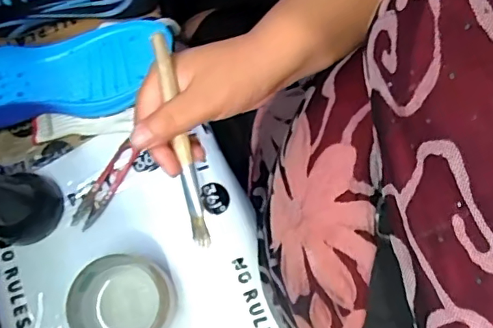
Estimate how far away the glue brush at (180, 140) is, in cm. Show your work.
Edge pixels: (157, 33), (203, 247)
Physical size parallel to the image plane ~ 15.4 cm
Size in pixels = sqrt((203 - 157)**2 + (247 - 33)**2) = 219 px
Focal length ~ 500 px
Depth = focal length * physical size / size in pixels = 500 * 15.4 / 219 = 35.2 cm
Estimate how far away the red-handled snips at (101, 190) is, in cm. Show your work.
Edge pixels: (130, 141), (71, 224)
Physical size parallel to the image plane ~ 10.4 cm
Size in pixels = sqrt((130 - 71)**2 + (224 - 141)**2) = 102 px
Depth = focal length * physical size / size in pixels = 500 * 10.4 / 102 = 51.0 cm
